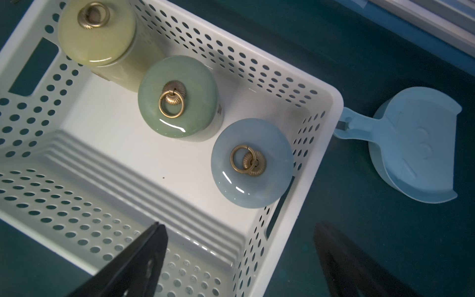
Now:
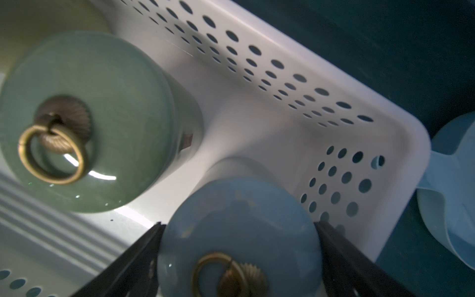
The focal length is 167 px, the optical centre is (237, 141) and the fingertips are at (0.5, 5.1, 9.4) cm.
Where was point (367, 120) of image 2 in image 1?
[315, 93]
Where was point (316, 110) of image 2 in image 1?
[291, 94]
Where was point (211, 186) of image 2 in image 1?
[238, 122]
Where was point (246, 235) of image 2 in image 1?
[255, 137]
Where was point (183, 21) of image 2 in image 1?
[215, 50]
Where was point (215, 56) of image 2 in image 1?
[231, 68]
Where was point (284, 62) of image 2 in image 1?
[268, 66]
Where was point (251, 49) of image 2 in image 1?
[252, 61]
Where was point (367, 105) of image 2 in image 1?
[309, 83]
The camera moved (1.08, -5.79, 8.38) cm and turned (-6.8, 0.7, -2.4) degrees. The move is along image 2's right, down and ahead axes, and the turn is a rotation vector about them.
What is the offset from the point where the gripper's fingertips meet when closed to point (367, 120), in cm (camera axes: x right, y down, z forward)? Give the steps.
Same point in image 1: (315, 93)
Lens distortion: small
With the camera's turn undone = (315, 93) rotated by (6.8, -0.7, 2.4) degrees = (318, 74)
Parallax in x = 318 - 367 = -49 px
Pixels from centre = 318 - 237 = 81 px
Depth = (focal length * move right - pixels from centre * move ahead) / parallax = (167 * 1.08 - 81 * 8.38) / (-49) = (180.36 - 678.78) / (-49) = -498.42 / (-49) = 10.2 cm
Right of the camera = (x - centre x) * depth / focal length = (367 - 237) * 10.2 / 167 = 7.9 cm
Down from the camera = (y - centre y) * depth / focal length = (120 - 141) * 10.2 / 167 = -1.3 cm
From the fingertips = (right, down, depth) - fingertips = (7.9, -1.3, 10.2) - (0.5, 5.1, 9.4) = (7.4, -6.4, 0.8) cm
Is that point where the fingertips would close? no
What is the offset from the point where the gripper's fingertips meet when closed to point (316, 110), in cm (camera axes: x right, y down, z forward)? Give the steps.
Same point in image 1: (291, 94)
Lens distortion: small, but non-square pixels can throw off triangulation
Depth: about 11.7 cm
Right of the camera: about 5.6 cm
Down from the camera: about -2.0 cm
From the fingertips = (right, down, depth) - fingertips = (5.6, -2.0, 11.7) - (0.5, 5.1, 9.4) = (5.1, -7.1, 2.3) cm
Is that point where the fingertips would close? no
